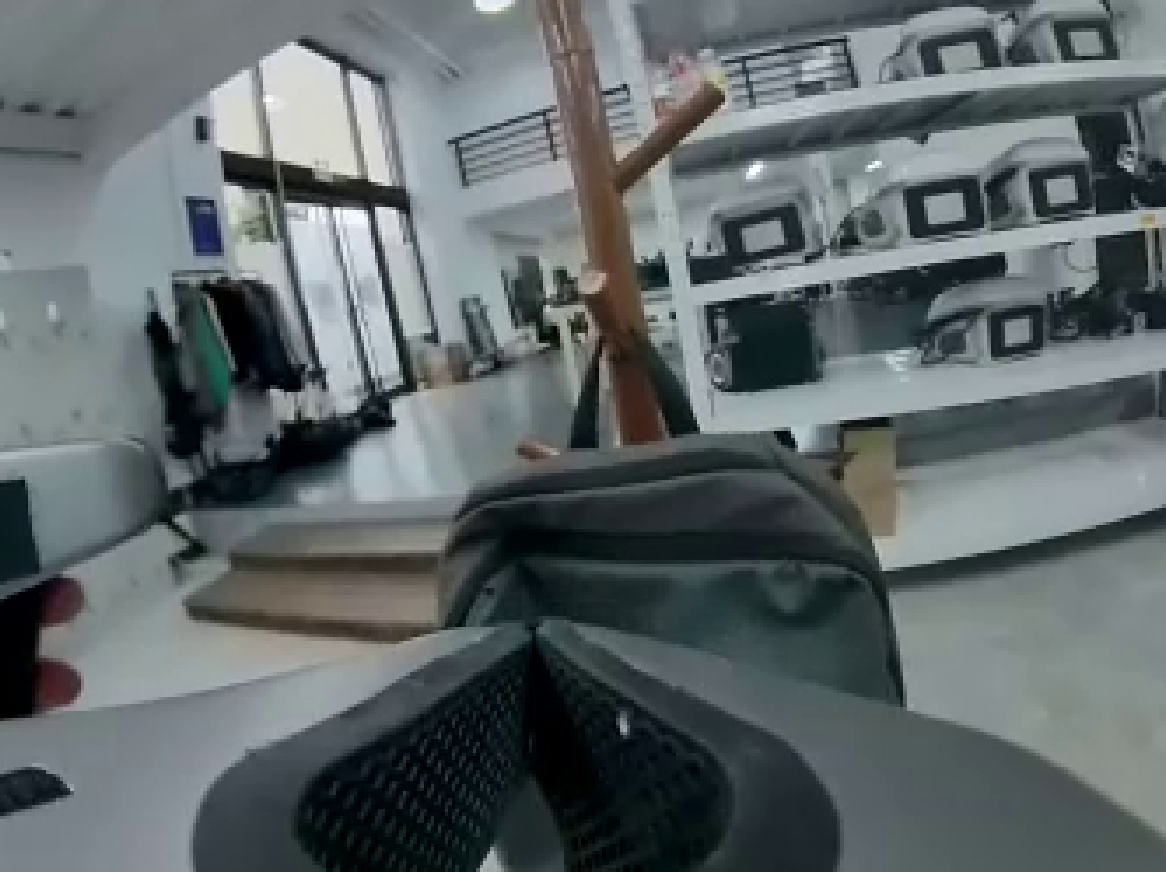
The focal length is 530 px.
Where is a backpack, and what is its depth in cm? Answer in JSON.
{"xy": [723, 544], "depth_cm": 25.2}
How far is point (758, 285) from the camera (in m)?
1.242
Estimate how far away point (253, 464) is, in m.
3.273
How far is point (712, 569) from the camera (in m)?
0.250
